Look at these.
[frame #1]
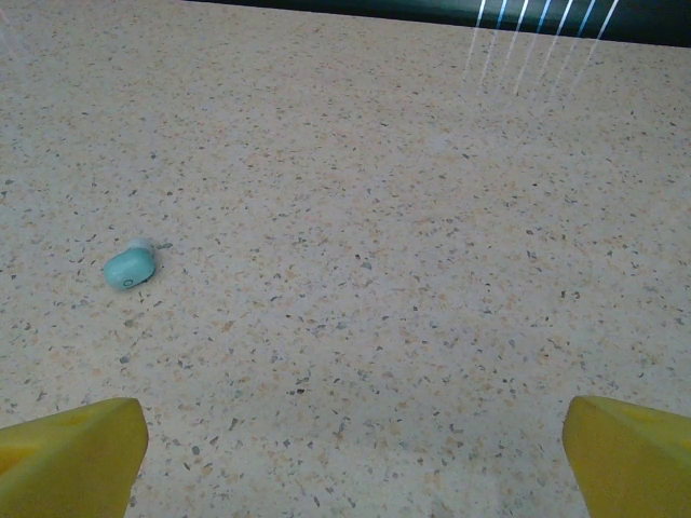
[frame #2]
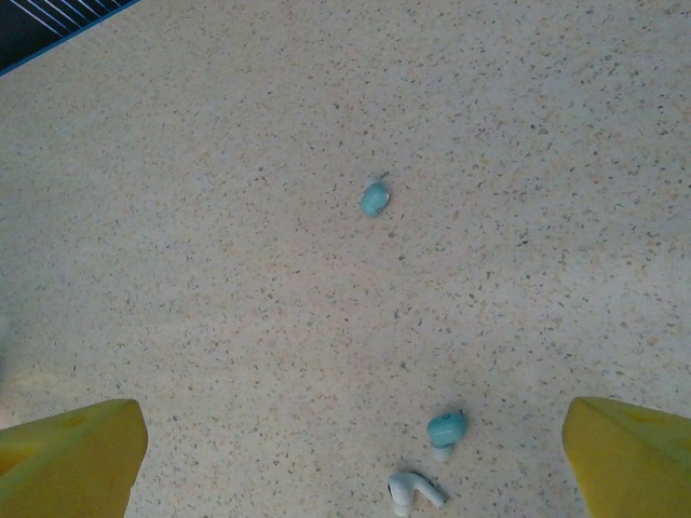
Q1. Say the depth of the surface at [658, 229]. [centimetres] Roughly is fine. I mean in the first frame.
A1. 23 cm

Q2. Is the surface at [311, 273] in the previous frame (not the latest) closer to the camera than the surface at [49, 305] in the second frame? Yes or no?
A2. yes

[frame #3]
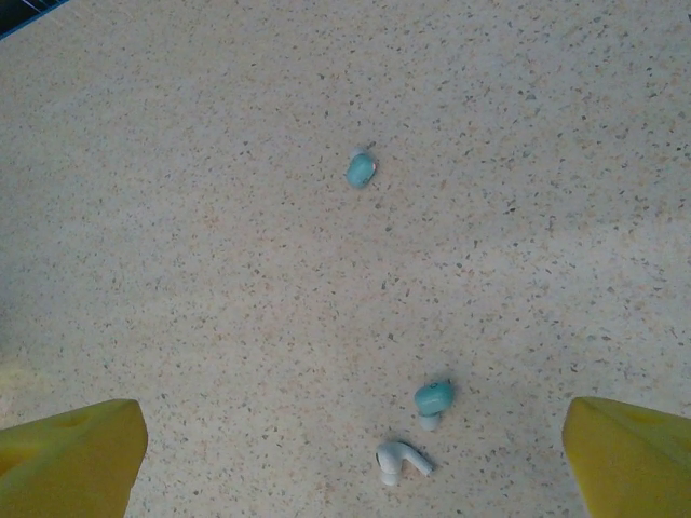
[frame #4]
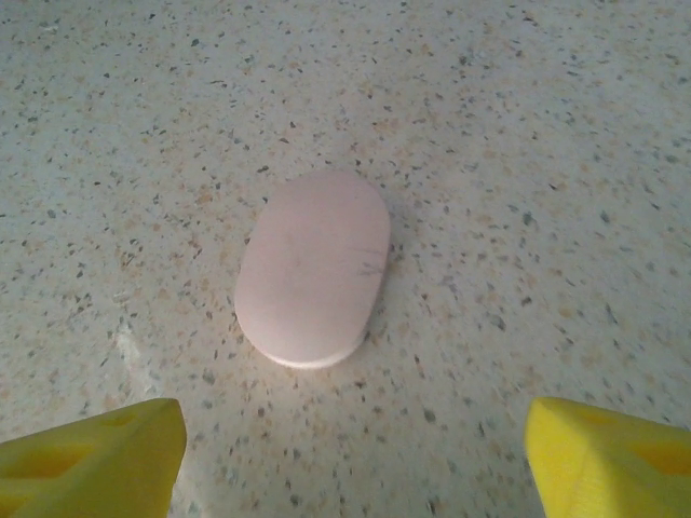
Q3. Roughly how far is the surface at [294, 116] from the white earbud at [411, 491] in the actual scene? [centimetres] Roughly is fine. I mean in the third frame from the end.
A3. 28 cm

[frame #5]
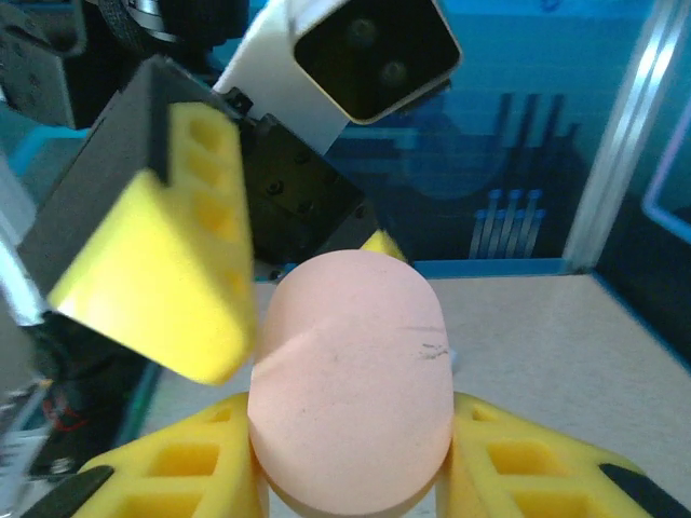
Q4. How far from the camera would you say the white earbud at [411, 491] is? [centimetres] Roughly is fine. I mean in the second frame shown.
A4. 23 cm

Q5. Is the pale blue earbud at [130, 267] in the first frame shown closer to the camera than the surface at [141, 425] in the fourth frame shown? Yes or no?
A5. no

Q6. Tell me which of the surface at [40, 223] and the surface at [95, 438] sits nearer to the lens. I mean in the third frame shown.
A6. the surface at [95, 438]

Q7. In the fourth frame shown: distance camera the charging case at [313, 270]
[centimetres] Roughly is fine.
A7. 13 cm

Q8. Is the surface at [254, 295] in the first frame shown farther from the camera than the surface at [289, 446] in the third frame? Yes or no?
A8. no

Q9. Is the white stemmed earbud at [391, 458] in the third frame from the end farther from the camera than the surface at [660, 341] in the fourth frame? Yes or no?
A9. yes

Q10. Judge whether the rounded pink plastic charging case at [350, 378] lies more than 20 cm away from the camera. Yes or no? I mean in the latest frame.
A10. no

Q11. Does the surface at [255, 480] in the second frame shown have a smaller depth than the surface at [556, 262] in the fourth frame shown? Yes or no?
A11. no

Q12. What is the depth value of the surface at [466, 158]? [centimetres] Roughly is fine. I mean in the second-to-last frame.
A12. 15 cm

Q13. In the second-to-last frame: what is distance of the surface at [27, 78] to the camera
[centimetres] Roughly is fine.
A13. 18 cm

